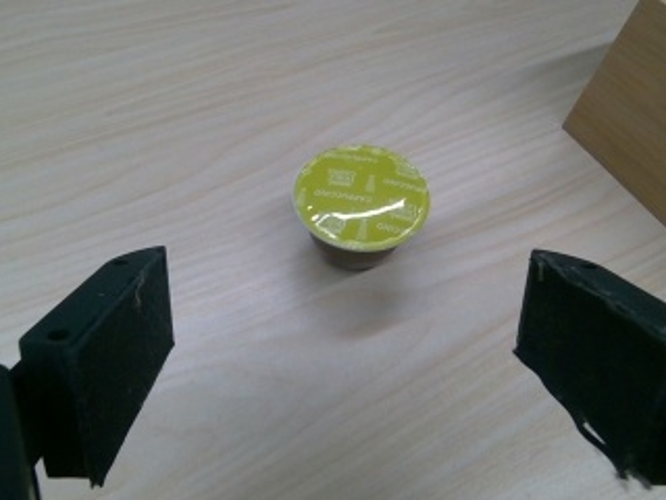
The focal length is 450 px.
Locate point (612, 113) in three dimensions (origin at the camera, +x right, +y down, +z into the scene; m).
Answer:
(0.137, -0.067, 0.228)

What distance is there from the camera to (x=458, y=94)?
27.3cm

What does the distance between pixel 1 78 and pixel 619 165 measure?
1.178 ft

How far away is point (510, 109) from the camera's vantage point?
0.875 feet

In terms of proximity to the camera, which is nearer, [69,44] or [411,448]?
[411,448]

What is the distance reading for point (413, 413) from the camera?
0.17 metres

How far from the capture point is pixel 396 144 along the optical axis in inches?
9.73

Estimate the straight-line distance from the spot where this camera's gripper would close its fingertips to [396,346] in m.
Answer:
0.08

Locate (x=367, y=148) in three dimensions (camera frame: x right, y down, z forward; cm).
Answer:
(1.4, -4.3, 19.4)

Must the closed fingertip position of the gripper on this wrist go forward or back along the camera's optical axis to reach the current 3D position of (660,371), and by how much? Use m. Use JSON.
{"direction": "back", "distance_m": 0.045}

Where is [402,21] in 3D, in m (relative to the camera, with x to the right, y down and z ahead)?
(0.048, -0.157, 0.314)

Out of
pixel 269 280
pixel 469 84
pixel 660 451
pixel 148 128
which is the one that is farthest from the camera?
pixel 469 84

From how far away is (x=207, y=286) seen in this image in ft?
0.64

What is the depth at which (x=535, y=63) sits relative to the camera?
29.2 centimetres

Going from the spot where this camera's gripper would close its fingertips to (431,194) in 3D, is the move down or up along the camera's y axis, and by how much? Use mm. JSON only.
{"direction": "up", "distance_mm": 35}

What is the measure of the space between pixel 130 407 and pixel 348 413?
0.342 feet

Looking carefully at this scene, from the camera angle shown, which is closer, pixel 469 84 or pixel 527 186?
pixel 527 186

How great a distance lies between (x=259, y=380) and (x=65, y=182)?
0.15 metres

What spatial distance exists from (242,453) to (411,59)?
0.25 metres

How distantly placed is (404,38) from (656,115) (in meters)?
0.16

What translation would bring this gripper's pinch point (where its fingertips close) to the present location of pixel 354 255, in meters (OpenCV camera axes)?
(0.006, -0.005, 0.065)

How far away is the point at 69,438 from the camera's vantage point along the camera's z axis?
65 mm

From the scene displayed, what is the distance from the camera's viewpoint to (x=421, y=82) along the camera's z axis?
0.28m

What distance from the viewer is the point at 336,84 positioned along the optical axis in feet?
0.90

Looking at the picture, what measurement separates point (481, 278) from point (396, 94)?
12.8cm

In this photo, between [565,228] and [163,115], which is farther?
[163,115]

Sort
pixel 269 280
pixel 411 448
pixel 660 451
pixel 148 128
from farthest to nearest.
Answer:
pixel 148 128, pixel 269 280, pixel 411 448, pixel 660 451
